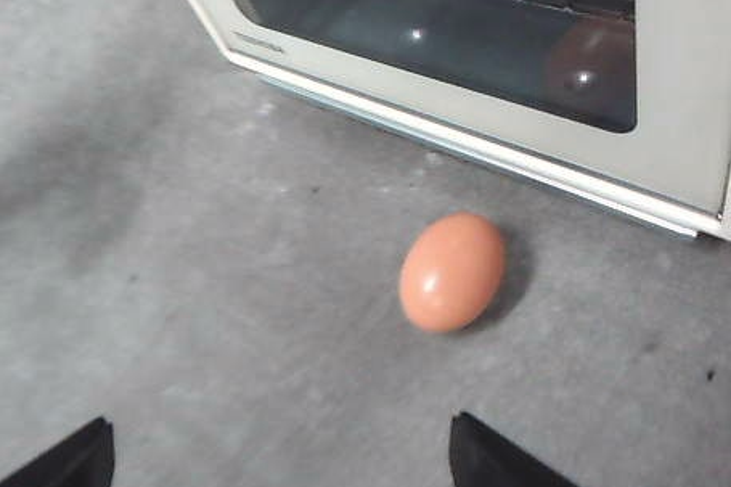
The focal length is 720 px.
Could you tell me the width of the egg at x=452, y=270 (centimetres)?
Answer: 4.2
